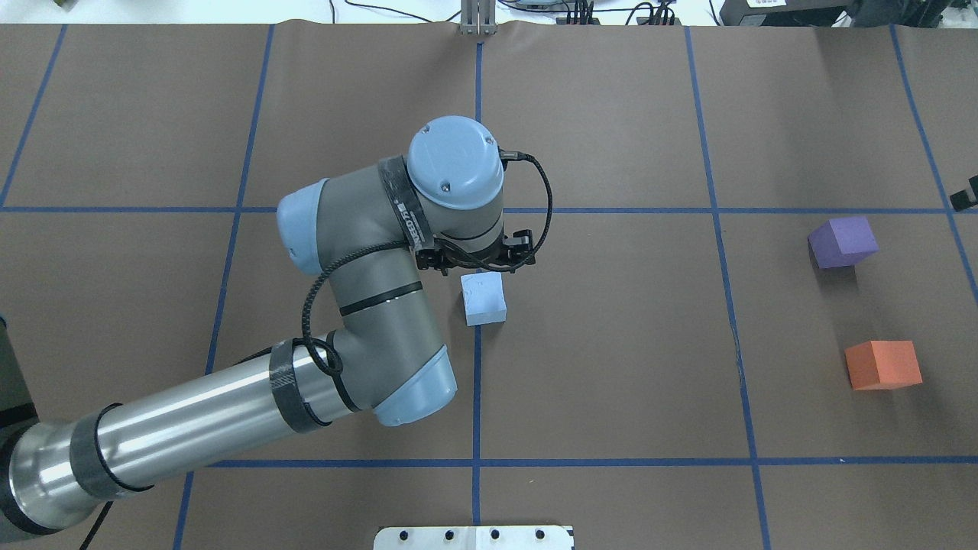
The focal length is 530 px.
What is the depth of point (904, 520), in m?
0.739
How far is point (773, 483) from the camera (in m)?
0.753
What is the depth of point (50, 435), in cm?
44.7
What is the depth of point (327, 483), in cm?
74.3
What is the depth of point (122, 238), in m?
0.869
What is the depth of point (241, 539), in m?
0.715
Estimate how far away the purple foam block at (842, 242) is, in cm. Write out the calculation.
True size: about 7.4 cm
Endpoints: (839, 219), (846, 265)
Size in the image = sqrt((846 - 839)^2 + (265 - 219)^2) = 47 px
Distance from the camera = focal length * true size / size in the image = 530 * 7.4 / 47 = 83.4 cm
